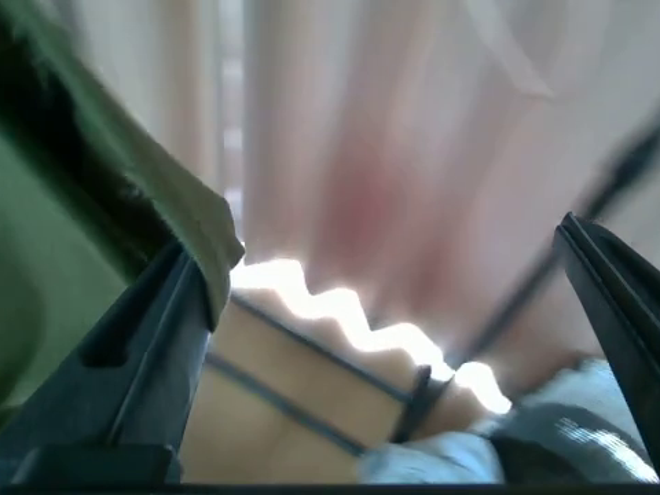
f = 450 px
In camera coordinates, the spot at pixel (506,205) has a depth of 28.5 inches.
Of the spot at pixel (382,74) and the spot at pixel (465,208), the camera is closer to the spot at pixel (382,74).
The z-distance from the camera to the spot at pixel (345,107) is 28.0 inches.
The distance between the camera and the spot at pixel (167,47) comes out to 29.3 inches.
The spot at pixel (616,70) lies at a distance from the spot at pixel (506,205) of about 10.3 inches.
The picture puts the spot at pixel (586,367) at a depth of 30.2 inches.
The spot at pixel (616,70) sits 20.3 inches from the camera.
